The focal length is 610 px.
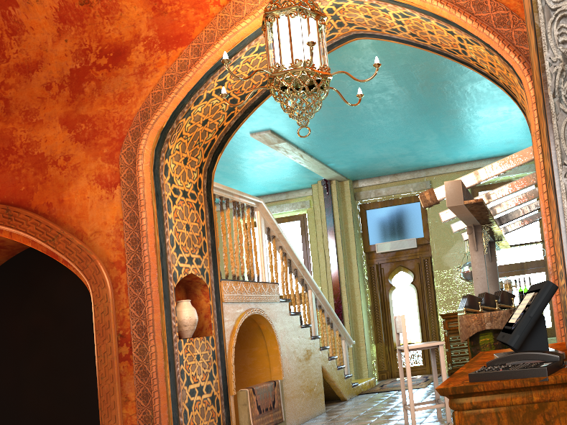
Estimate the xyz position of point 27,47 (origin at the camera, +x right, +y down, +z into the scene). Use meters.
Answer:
(-2.45, -1.59, 7.03)

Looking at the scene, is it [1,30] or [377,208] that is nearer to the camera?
[1,30]

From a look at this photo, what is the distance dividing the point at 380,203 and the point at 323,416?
585 cm

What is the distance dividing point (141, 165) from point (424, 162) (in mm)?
7483

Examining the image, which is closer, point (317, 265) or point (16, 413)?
point (16, 413)

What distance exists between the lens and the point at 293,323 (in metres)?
8.81

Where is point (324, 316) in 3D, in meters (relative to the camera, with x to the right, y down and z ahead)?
(0.68, 1.71, 10.23)

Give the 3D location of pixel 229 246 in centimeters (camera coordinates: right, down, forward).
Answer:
(-62, 42, 776)

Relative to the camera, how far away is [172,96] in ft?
20.5

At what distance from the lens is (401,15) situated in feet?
19.5

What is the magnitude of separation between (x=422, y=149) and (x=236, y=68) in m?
5.94

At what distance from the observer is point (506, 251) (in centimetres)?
1227

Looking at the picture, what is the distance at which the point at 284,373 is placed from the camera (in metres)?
8.30

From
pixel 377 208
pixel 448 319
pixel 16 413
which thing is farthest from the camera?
pixel 377 208

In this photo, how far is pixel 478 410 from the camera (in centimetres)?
190

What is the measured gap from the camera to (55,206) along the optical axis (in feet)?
22.0

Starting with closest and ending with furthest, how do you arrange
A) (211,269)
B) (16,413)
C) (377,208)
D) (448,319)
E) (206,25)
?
(206,25) < (211,269) < (16,413) < (448,319) < (377,208)

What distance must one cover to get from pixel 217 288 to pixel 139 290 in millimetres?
1088

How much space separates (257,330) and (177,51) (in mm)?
3624

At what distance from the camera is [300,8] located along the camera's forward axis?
15.4ft

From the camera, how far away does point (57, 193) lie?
670 centimetres

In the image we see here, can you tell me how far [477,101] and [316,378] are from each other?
485 centimetres
